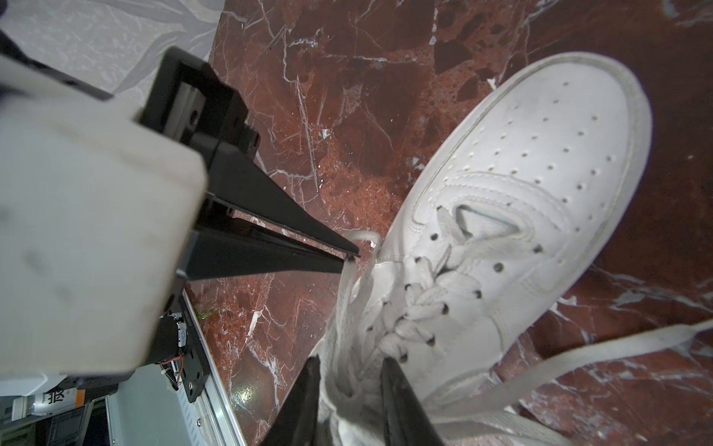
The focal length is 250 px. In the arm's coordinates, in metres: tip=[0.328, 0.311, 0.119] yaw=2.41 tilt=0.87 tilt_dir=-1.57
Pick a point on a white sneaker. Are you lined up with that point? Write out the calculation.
White sneaker: pixel (508, 217)
Spot straight below the gripper: (358, 361)
Offset right in the image ~ 0.053 m
Offset up in the image ~ 0.053 m
Image right, in the arm's axes = (cos(yaw), sin(yaw)) = (cos(2.41), sin(2.41)) = (-0.744, 0.668)
Image up, in the arm's axes = (-sin(yaw), cos(yaw)) = (-0.668, -0.744)
Move = offset right * image right + offset up * image up = 0.053 * (-0.744, 0.668) + 0.053 * (-0.668, -0.744) = (-0.075, -0.004) m
Goal = tip + move = (0.328, 0.311) + (-0.075, -0.004) = (0.253, 0.307) m
Length of the move = sqrt((-0.075)**2 + (-0.004)**2) = 0.075 m
Lined up (within 0.02 m)? 0.075 >= 0.02, so no
